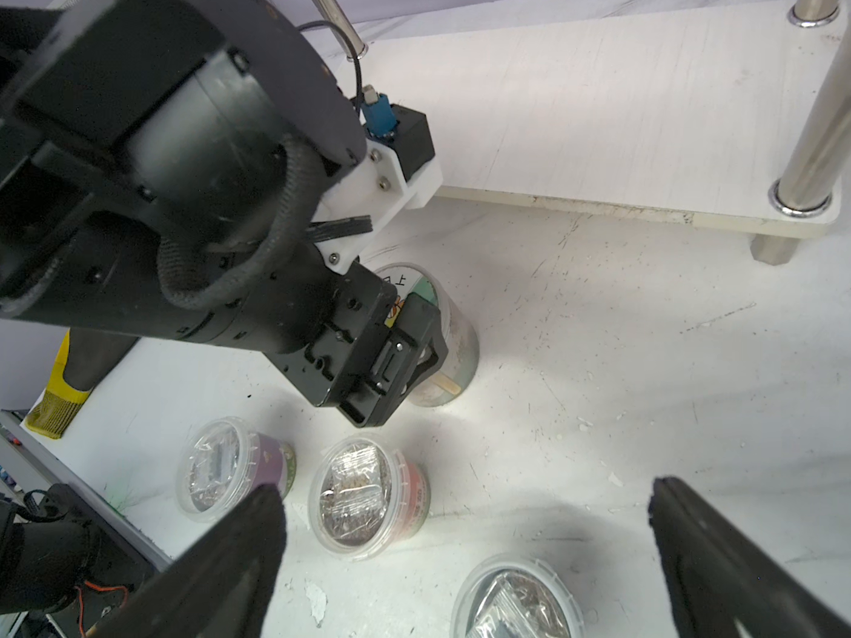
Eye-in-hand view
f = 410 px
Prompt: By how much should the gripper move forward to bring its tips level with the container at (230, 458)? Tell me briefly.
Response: About 15.7 centimeters, forward only.

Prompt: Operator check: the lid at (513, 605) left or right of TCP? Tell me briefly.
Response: Right, as far as I can tell.

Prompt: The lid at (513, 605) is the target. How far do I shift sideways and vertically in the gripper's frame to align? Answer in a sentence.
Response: The alignment correction needed for the lid at (513, 605) in the tool frame is 2.5 centimeters to the right and 15.2 centimeters down.

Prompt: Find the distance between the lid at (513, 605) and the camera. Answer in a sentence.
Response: The lid at (513, 605) sits about 21.2 centimeters away.

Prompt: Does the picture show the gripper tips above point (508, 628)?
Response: Yes.

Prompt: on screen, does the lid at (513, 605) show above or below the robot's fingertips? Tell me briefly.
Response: In the image, the lid at (513, 605) is below the robot's fingertips.

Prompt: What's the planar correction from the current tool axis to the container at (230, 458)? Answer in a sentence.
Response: You'd move 18.2 centimeters to the left and 17.5 centimeters down.

